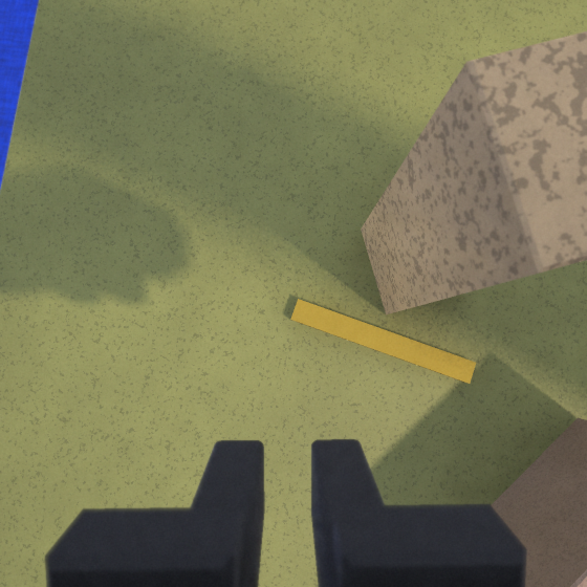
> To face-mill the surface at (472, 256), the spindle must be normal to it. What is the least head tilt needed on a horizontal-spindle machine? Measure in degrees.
approx. 0°
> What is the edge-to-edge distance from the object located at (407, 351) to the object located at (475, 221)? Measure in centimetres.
approx. 0.7 cm
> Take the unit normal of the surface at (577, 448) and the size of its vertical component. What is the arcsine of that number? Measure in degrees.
approx. 0°
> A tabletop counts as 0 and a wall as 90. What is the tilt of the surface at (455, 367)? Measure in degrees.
approx. 0°
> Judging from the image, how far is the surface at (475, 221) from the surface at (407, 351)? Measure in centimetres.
approx. 11.0 cm
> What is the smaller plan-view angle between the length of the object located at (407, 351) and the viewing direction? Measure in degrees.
approx. 74°
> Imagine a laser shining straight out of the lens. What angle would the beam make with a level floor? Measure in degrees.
approx. 84°
